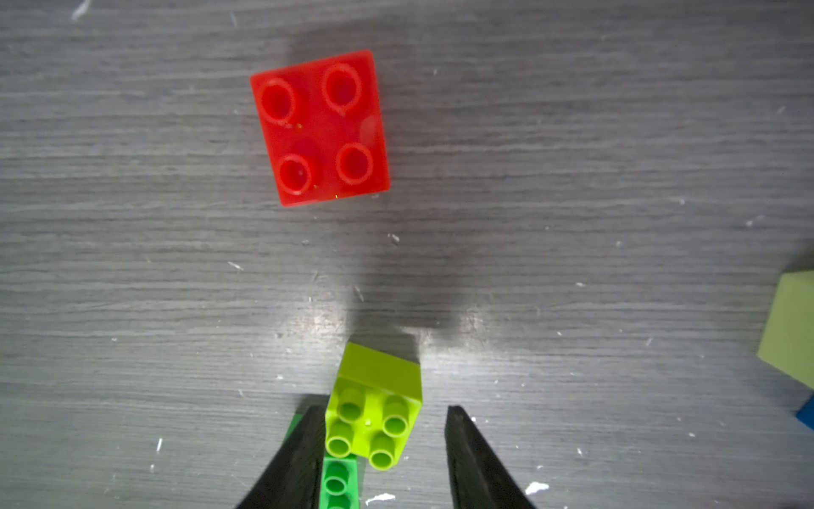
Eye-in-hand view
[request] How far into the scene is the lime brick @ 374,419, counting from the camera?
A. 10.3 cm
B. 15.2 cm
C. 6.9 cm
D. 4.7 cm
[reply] A
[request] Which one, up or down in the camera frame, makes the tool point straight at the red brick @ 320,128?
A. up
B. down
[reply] A
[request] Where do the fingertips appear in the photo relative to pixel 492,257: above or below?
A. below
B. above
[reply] A
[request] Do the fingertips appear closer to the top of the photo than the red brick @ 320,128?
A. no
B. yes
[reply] A
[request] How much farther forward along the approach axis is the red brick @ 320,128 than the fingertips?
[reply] 1.8 cm
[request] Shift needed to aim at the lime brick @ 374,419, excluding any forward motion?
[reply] 0.8 cm left; 0.7 cm down
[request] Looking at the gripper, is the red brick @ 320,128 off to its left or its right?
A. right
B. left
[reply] B
